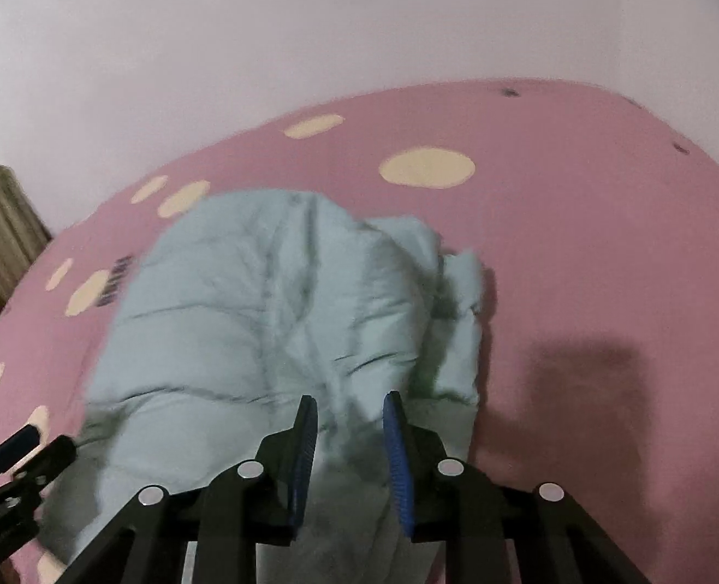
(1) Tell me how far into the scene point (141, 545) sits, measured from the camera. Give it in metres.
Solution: Roughly 0.043 metres.
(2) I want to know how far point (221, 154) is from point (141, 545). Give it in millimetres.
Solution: Roughly 699 millimetres.
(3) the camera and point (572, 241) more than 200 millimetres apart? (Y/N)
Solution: Y
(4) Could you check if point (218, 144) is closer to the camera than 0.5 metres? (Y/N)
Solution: N
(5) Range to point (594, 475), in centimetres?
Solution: The camera is 13.4 centimetres from point (594, 475).
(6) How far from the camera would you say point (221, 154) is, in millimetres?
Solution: Approximately 611 millimetres.
